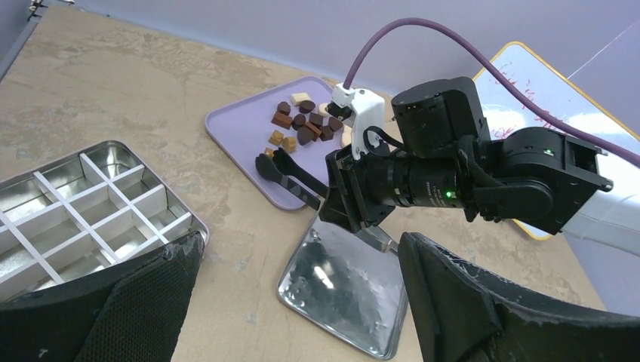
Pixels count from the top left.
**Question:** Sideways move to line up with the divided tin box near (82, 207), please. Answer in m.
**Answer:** left 0.263 m

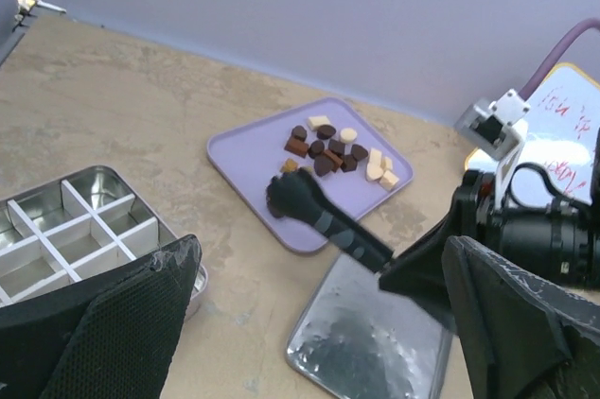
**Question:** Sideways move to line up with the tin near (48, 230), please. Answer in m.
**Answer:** left 0.268 m

